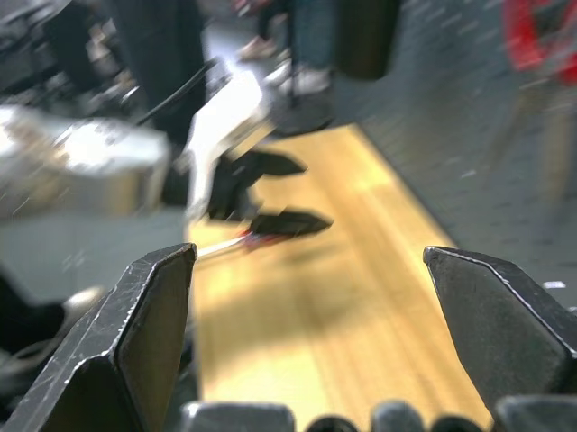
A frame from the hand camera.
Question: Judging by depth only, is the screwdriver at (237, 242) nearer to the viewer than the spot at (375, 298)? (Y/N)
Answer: N

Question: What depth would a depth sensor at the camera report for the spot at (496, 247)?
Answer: 12.9 inches

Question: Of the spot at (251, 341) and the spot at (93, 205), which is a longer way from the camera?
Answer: the spot at (251, 341)

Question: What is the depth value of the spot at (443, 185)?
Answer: 15.3 inches

